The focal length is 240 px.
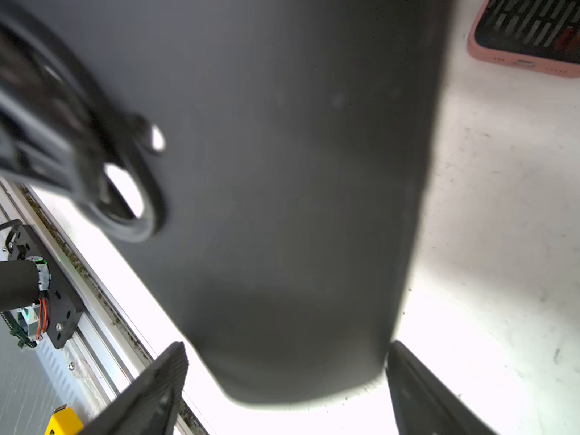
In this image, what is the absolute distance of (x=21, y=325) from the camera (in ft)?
1.203

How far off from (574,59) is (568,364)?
0.165 m

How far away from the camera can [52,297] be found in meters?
0.335

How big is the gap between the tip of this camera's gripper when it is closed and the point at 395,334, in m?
0.119

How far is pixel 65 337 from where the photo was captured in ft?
1.051

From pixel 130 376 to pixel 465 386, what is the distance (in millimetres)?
329

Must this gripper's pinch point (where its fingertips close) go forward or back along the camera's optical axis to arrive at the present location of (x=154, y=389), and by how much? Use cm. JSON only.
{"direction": "back", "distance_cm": 2.3}

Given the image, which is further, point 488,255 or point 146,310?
point 146,310

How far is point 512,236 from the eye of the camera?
15.6cm

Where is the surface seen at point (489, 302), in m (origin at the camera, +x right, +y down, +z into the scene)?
(0.128, 0.051, 0.159)

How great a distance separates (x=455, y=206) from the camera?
16.8cm

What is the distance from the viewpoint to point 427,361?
0.171 m

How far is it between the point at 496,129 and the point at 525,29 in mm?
56

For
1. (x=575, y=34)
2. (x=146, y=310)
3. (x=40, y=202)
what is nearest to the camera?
(x=575, y=34)

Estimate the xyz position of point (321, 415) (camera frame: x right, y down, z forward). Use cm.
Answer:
(2.5, 14.7, 19.7)

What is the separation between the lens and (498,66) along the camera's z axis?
163mm

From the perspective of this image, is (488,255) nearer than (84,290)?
Yes

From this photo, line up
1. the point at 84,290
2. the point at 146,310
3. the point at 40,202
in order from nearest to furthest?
the point at 146,310 → the point at 84,290 → the point at 40,202

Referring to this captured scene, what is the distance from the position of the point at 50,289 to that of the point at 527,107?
542 millimetres

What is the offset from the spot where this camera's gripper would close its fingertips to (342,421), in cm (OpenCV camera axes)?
(4.3, 9.7, 9.5)

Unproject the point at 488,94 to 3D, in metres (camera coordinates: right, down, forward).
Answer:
(0.133, -0.077, 0.164)

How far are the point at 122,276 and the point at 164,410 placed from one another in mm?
273

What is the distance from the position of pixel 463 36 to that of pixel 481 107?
5.1 centimetres

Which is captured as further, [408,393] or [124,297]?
[124,297]

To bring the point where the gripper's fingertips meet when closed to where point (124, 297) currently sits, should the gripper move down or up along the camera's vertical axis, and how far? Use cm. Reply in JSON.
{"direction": "down", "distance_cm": 4.2}

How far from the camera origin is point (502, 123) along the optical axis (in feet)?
0.526

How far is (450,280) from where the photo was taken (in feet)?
0.551
